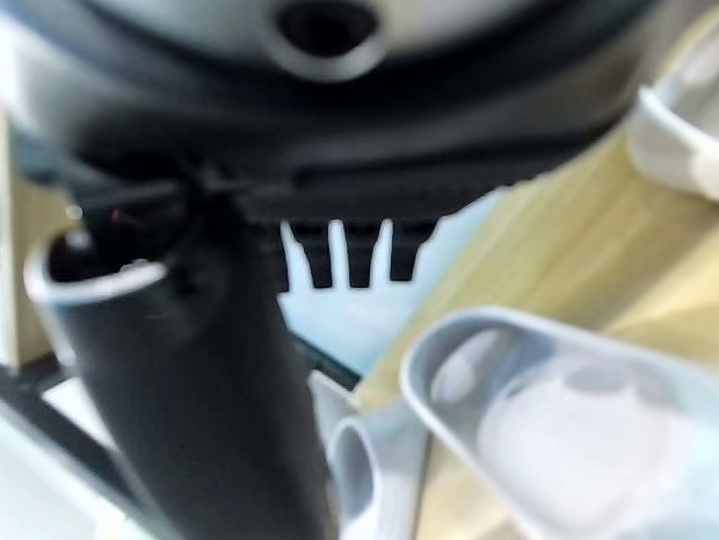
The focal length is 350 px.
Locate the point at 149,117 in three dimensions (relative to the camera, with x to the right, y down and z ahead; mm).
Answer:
(-26, -18, 43)

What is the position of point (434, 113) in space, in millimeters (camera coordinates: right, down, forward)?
(9, -20, 45)

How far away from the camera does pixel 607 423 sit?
6.21 inches

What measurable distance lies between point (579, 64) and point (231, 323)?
0.194 feet

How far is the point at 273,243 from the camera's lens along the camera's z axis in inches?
4.36

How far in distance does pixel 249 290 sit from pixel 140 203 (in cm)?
1.9

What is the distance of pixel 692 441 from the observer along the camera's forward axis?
124 mm

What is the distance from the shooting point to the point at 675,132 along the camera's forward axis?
6.73 inches

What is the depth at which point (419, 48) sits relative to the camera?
41 millimetres

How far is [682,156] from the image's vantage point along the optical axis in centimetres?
17.0

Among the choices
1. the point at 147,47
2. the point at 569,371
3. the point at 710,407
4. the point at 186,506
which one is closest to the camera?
the point at 147,47

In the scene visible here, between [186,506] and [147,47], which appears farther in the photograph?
[186,506]

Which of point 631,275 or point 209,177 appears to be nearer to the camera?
point 209,177

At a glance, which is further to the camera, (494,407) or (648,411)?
(494,407)

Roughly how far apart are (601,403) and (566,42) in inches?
6.96

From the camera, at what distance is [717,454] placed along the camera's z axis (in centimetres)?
11.6

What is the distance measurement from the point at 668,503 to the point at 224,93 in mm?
185

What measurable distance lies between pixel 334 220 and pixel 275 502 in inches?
2.18

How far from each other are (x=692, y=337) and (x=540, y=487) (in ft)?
0.314

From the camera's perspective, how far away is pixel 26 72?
0.040m

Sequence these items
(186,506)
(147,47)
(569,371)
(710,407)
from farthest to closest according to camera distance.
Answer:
1. (569,371)
2. (710,407)
3. (186,506)
4. (147,47)

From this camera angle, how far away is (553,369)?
196 millimetres

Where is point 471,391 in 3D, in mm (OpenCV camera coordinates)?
(76, 83, 235)
